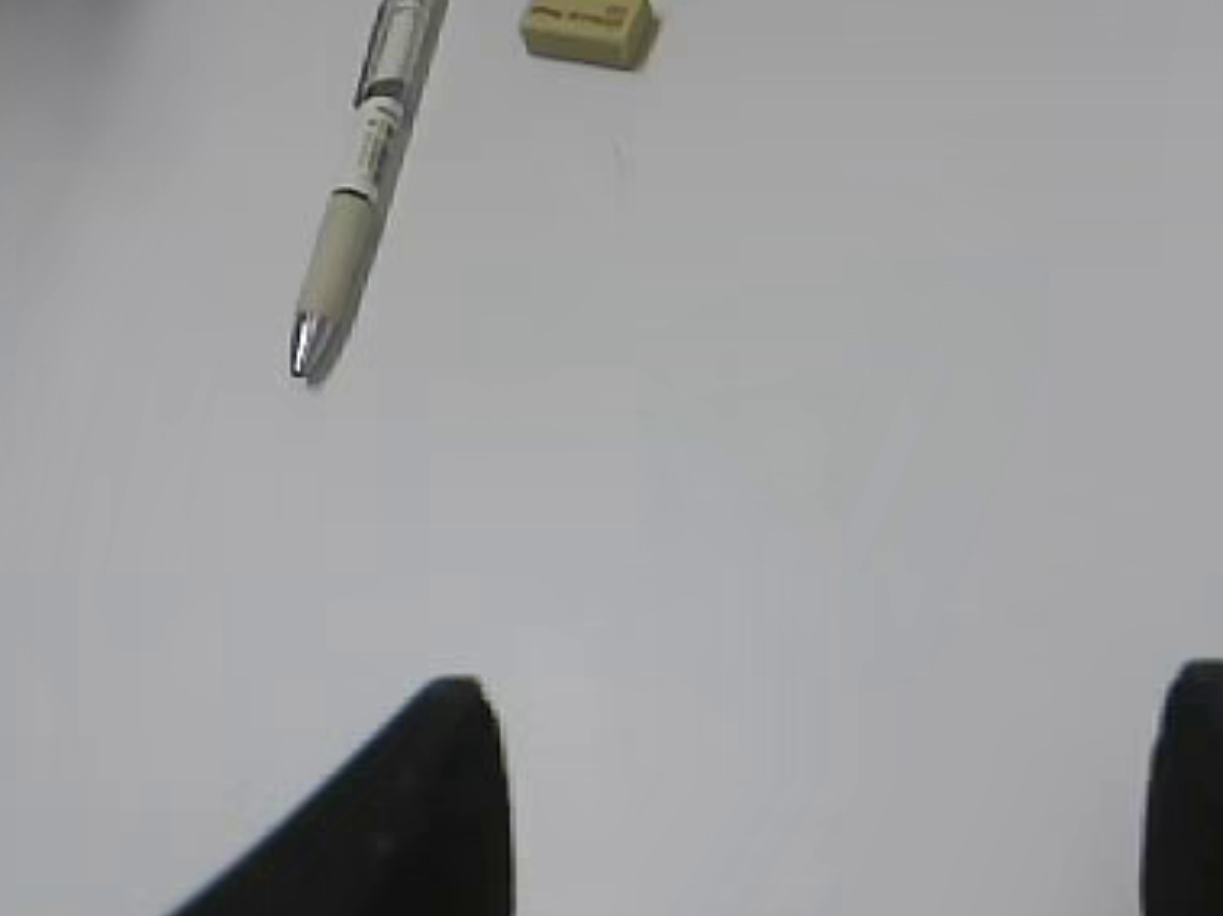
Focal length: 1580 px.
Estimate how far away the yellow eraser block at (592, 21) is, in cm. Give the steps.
Real span ≈ 3.4 cm
Edges: (528, 12), (652, 31)
Apparent span = √((652 - 528)² + (31 - 12)²) = 125 px
Distance = focal length × real span / apparent span = 1580 × 3.4 / 125 = 43.0 cm
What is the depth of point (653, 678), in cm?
34.4
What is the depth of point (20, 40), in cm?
45.5
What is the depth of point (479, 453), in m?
0.375
